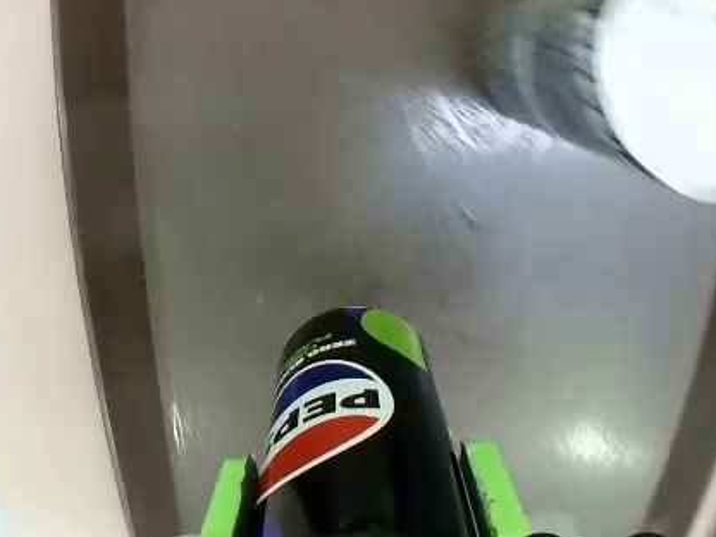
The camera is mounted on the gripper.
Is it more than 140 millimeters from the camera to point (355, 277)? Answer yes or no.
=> yes
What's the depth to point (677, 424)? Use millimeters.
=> Maybe 280 millimeters.
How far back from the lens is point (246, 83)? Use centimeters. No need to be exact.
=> Roughly 22 centimeters.
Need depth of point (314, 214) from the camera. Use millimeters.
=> Close to 236 millimeters.
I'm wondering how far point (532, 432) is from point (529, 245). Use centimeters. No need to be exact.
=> It comes to 9 centimeters.
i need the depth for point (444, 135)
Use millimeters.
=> Estimated at 227 millimeters.
